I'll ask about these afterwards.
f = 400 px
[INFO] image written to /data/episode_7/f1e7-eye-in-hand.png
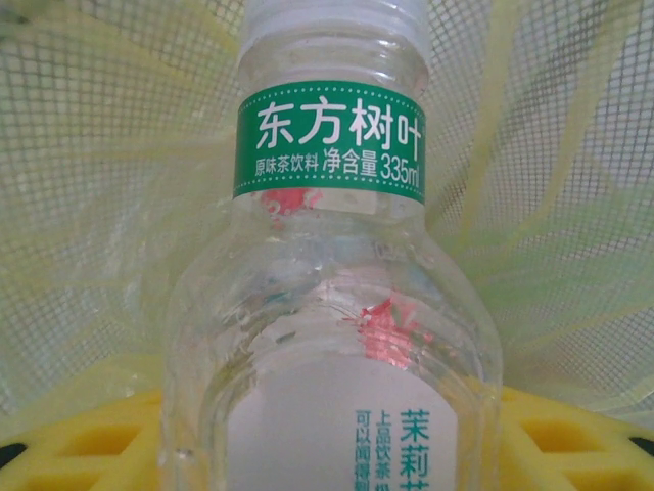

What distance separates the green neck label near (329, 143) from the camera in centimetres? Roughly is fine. 7
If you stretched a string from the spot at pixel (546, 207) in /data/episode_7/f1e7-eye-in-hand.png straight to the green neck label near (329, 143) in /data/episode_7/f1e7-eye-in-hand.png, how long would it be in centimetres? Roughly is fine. 16
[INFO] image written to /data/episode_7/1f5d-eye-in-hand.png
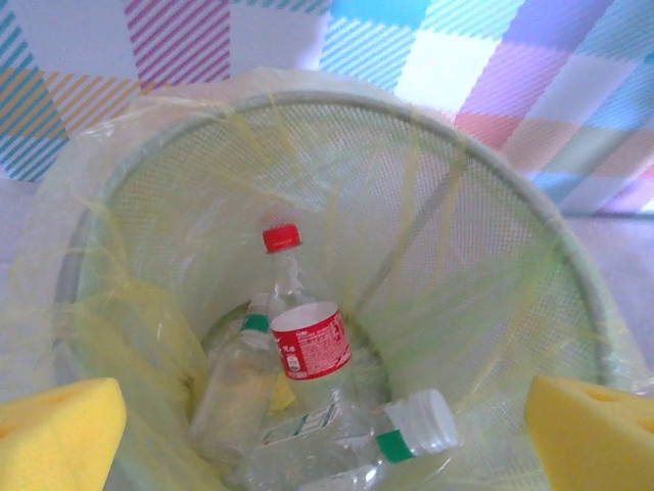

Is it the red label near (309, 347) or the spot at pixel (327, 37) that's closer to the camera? red label near (309, 347)
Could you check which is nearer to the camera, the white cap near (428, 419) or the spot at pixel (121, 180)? spot at pixel (121, 180)
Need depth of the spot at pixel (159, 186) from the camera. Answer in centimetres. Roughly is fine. 22
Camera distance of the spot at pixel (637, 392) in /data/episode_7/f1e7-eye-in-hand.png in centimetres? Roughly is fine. 17
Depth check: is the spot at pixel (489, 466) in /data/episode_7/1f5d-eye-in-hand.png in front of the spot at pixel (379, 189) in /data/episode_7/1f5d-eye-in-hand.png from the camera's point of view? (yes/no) yes
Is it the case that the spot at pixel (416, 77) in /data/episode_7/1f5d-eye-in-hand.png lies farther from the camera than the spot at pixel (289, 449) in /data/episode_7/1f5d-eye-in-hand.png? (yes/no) yes
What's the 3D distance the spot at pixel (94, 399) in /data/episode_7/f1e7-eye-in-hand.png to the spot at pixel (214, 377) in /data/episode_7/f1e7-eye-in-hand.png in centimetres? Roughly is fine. 12
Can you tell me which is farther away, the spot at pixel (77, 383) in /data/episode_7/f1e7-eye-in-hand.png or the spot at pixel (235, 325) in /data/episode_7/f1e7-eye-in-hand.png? spot at pixel (77, 383) in /data/episode_7/f1e7-eye-in-hand.png
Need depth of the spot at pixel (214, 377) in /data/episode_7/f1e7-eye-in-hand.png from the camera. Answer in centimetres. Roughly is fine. 6
